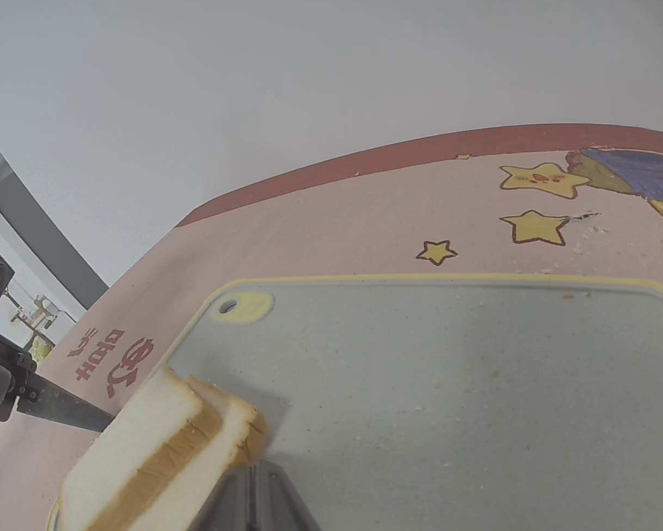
**Can you tell how far the spot at pixel (263, 200) is from the camera in mm? Just the number.**
358

**If you measured from the camera, would the spot at pixel (181, 416) or the spot at pixel (51, 126) be closer?**
spot at pixel (181, 416)

**What depth would a depth sensor at the camera report for the spot at pixel (493, 167) in mm? Just the number.**
225

**In this picture, how far from the camera is the spot at pixel (68, 144) in mm? Just the number.**
518

**Find the depth of the spot at pixel (199, 429). In mm, please. Just the number.**
78

**What distance separates the spot at pixel (234, 228) from the camera in mm? Just the number.**
307

**How much is the distance from the spot at pixel (68, 144) to the spot at pixel (199, 429) in mm? Just the number.**
850

**Could you tell me how far apart the spot at pixel (51, 126) and the spot at pixel (263, 200) really are in mm? Just the number.**
699

